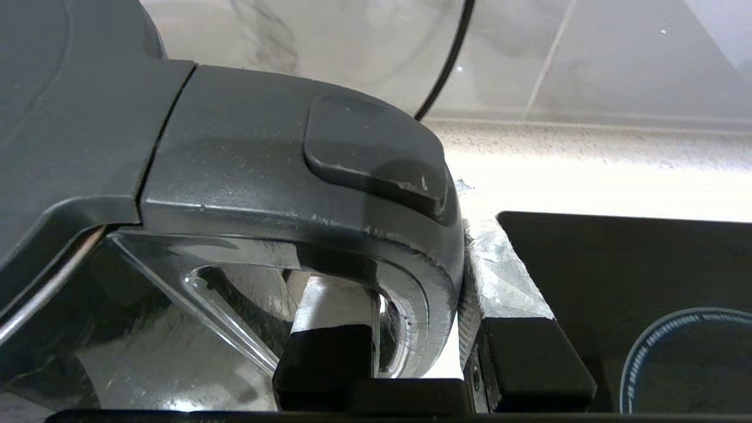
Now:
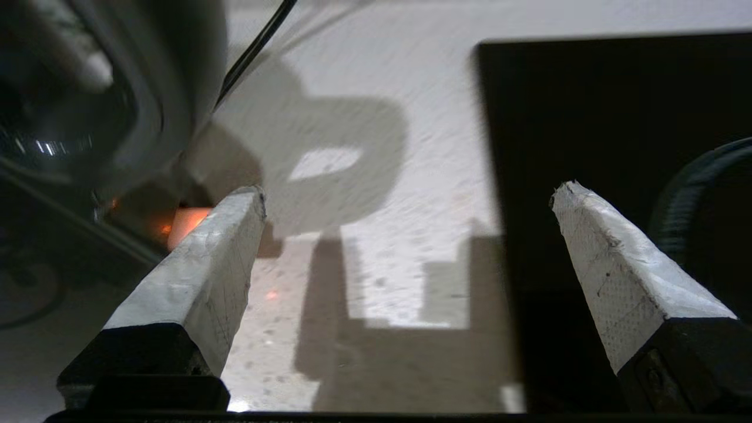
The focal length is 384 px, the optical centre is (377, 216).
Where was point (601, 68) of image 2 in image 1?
[596, 238]
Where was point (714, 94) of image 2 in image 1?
[676, 268]
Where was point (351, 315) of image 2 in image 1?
out of view
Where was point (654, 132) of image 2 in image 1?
[634, 297]
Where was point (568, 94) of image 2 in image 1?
[573, 260]
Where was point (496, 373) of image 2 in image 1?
out of view
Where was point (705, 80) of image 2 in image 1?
[670, 255]
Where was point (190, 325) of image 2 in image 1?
on the gripper
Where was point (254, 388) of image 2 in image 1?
out of view
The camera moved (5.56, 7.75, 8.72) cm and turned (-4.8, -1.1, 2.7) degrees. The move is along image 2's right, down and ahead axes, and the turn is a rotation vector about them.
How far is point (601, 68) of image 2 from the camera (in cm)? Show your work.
Same point in image 1: (596, 238)
Lens distortion: small
Without the rotation = (596, 238) rotated by (4.8, 1.1, -2.7) degrees = (606, 195)
Parallax in y = 195 - 68 = 127 px
Pixels from centre = 195 - 216 = -21 px
Depth = (focal length * move down - pixels from centre * move ahead) / parallax = (384 * 7.75 - (-21) * 8.72) / 127 = (2976 - (-183.12)) / 127 = 3159.12 / 127 = 24.9 cm
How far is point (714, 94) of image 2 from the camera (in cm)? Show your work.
Same point in image 1: (676, 268)
Lens distortion: small
Without the rotation = (676, 268) rotated by (4.8, 1.1, -2.7) degrees = (687, 222)
Parallax in y = 222 - 94 = 128 px
Pixels from centre = 222 - 216 = 6 px
Depth = (focal length * move down - pixels from centre * move ahead) / parallax = (384 * 7.75 - 6 * 8.72) / 128 = (2976 - 52.32) / 128 = 2923.68 / 128 = 22.8 cm
